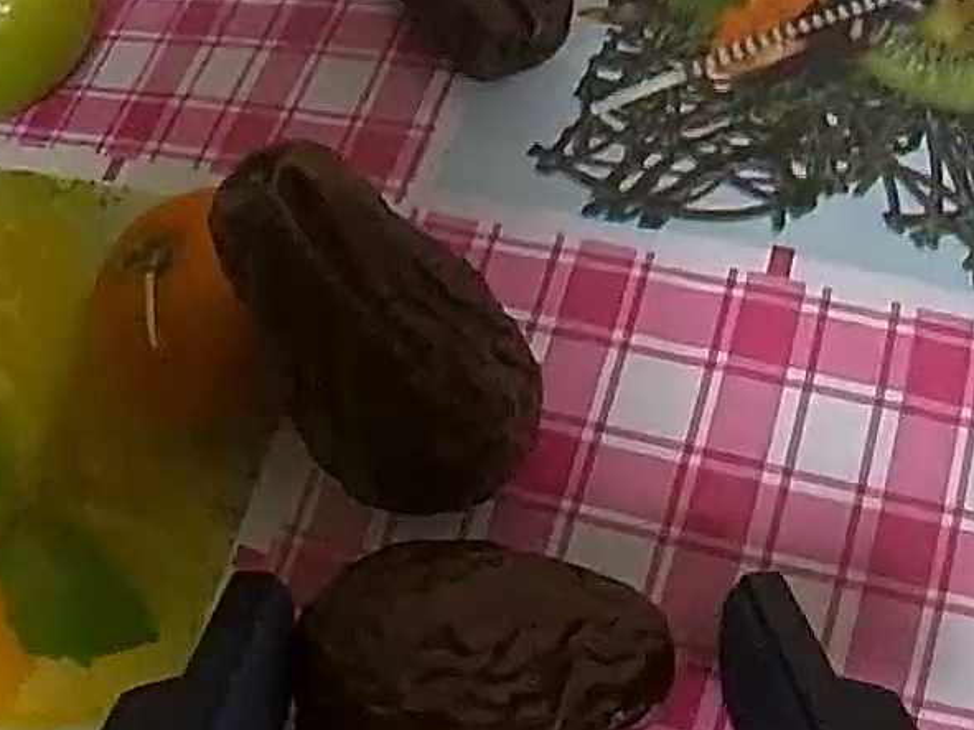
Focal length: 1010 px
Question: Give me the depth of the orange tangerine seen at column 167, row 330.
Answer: 12.9 centimeters.

